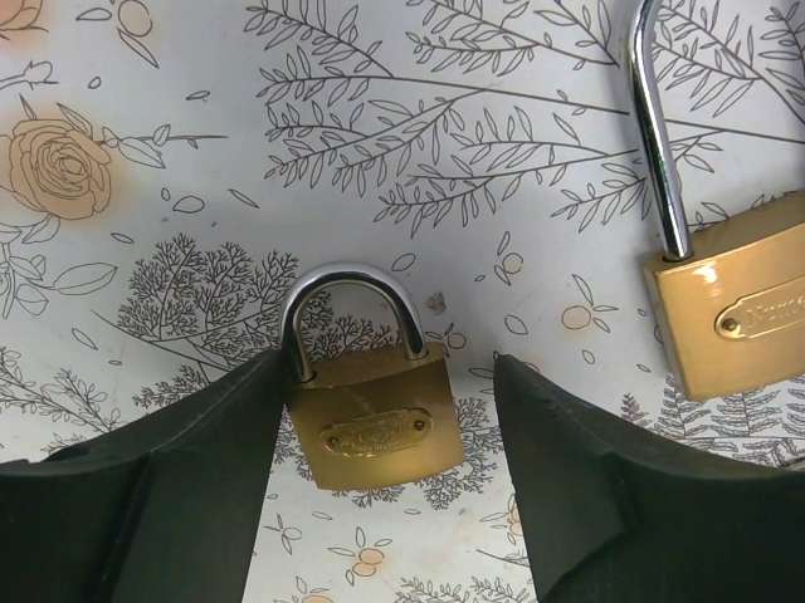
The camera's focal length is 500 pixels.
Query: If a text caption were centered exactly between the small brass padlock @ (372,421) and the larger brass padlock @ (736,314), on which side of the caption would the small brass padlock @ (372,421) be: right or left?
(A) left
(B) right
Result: (A)
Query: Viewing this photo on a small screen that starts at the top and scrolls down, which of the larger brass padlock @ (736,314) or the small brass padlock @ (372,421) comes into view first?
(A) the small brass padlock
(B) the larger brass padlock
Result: (B)
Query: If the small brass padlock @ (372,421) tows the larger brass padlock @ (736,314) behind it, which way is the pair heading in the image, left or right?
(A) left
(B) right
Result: (A)
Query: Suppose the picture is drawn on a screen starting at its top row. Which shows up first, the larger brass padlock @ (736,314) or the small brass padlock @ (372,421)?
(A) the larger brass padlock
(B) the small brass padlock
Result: (A)
